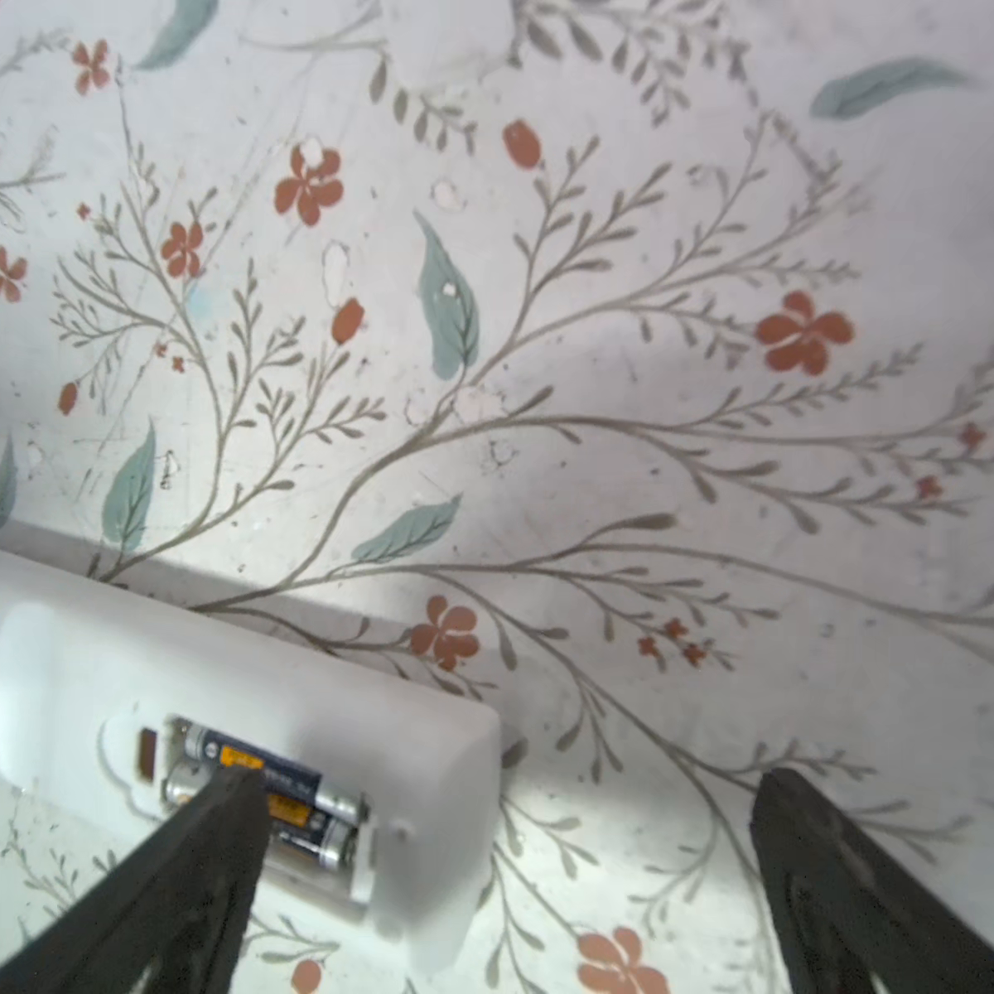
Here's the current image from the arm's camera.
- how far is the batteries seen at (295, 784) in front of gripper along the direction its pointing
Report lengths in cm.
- 1.0 cm.
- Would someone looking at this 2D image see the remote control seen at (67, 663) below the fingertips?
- No.
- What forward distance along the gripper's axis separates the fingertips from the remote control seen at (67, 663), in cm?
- 3.2 cm.
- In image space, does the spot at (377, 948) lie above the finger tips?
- No.
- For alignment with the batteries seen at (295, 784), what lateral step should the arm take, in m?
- Left by 0.041 m.
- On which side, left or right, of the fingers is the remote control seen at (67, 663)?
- Left.
